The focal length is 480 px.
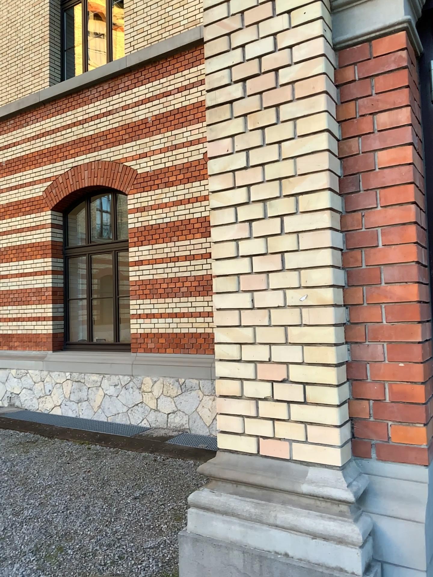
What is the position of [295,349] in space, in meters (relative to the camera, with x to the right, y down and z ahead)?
(0.29, 0.25, 1.76)

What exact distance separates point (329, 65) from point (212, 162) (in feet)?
1.91

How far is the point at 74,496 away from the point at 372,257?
3600 millimetres

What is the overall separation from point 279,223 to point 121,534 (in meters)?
2.83

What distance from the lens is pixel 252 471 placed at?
1.79 m

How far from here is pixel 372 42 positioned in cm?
179

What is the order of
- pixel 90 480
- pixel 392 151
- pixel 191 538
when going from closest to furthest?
pixel 392 151, pixel 191 538, pixel 90 480

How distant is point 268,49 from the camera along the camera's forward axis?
1849mm

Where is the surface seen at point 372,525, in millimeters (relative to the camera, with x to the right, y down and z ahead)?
(529, 822, 1619)

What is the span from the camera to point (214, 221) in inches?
77.6

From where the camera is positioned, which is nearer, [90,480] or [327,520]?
[327,520]

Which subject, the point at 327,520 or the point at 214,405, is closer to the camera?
the point at 327,520

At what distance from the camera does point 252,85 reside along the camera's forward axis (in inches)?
74.0

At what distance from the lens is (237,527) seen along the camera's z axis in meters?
1.75

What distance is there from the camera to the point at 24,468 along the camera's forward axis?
4789 millimetres

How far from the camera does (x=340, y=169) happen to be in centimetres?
181

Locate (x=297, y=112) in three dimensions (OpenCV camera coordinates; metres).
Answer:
(0.31, -0.63, 1.78)

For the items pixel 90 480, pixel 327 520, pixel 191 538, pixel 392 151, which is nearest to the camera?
pixel 327 520

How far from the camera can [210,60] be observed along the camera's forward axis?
6.58 ft

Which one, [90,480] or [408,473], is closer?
[408,473]

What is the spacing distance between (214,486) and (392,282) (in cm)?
104

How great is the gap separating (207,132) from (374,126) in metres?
0.67

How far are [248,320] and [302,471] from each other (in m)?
0.58
